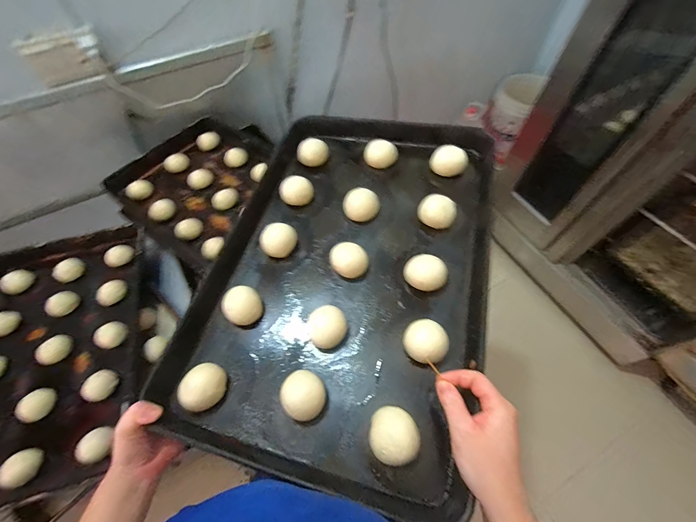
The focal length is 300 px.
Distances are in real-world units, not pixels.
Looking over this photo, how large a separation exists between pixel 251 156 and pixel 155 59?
34.7 cm

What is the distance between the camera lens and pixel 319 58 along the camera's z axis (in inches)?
40.76

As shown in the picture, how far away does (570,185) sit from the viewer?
1.215 meters

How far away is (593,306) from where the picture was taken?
1.390m

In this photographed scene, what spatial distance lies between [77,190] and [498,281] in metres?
2.030

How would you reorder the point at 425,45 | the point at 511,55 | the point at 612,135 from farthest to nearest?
1. the point at 511,55
2. the point at 425,45
3. the point at 612,135

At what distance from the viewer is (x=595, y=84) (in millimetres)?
1023

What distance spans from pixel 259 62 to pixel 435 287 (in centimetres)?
89.7

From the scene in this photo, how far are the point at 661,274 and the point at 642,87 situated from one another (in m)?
0.730

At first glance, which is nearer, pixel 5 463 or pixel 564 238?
pixel 5 463

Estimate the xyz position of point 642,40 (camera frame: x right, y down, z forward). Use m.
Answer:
(0.866, -0.648, 0.880)

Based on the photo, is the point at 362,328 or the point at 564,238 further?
the point at 564,238

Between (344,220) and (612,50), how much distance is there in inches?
43.91

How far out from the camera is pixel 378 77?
117.6 centimetres

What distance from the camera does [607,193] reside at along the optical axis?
43.45 inches

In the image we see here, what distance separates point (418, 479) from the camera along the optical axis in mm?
336

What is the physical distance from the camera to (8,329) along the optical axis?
2.406ft

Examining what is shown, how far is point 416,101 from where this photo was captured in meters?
1.382

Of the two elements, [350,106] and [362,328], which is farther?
[350,106]

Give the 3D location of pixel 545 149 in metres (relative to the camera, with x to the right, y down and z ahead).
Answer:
(0.829, -0.466, 1.252)

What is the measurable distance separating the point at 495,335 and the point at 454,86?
142.6 centimetres

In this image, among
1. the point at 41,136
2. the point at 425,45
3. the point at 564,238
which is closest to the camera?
the point at 41,136

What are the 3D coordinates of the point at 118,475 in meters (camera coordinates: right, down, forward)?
(-0.267, 0.250, 0.348)
